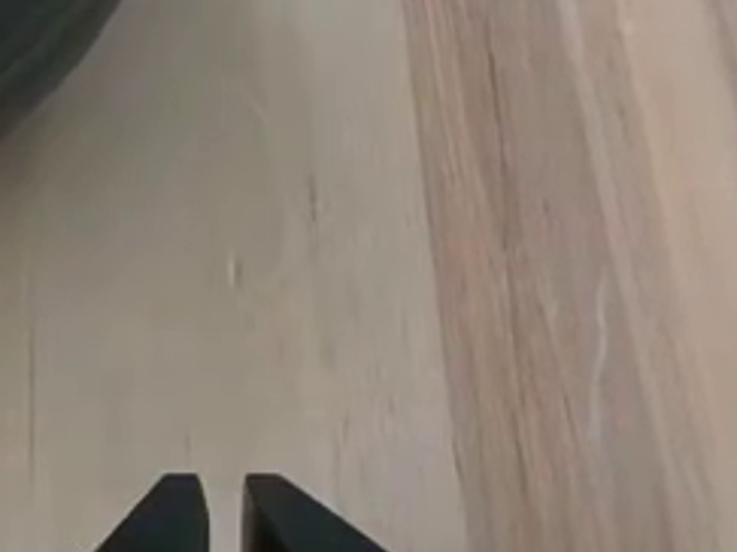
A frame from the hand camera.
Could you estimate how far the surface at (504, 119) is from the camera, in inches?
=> Approx. 7.0 inches
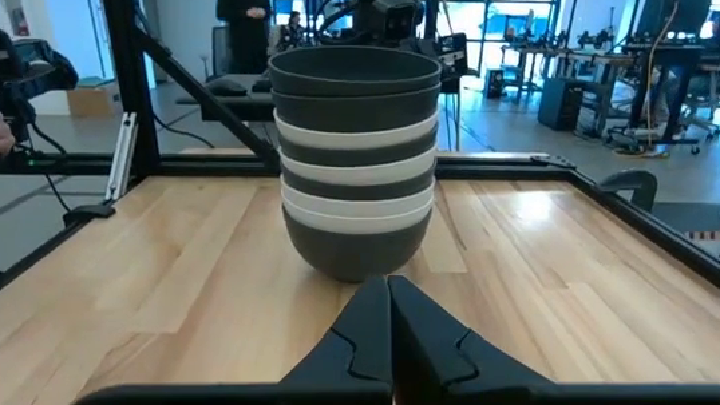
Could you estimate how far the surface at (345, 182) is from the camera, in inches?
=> Approx. 14.1 inches
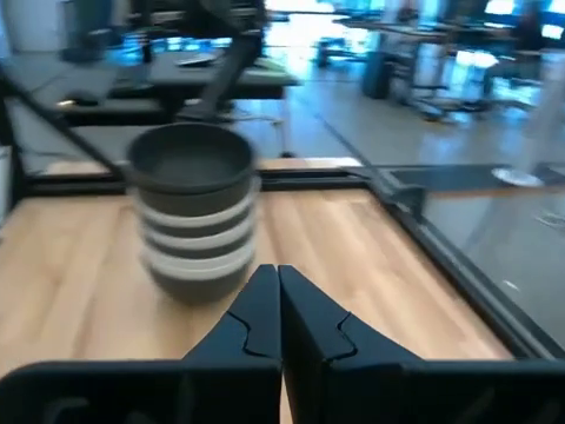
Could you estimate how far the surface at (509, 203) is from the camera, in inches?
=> Approx. 115.7 inches
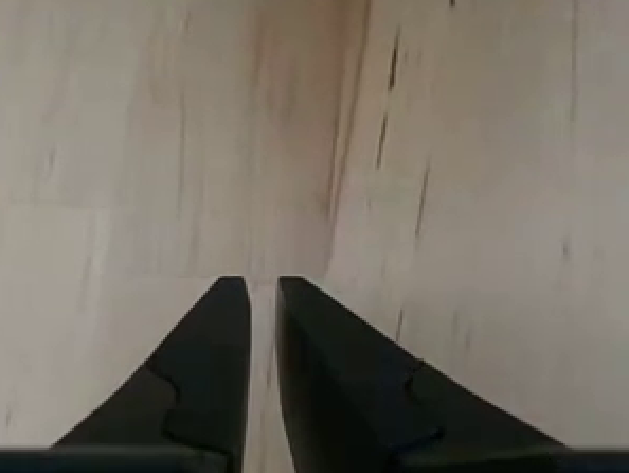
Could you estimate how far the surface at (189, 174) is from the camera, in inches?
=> Approx. 5.6 inches
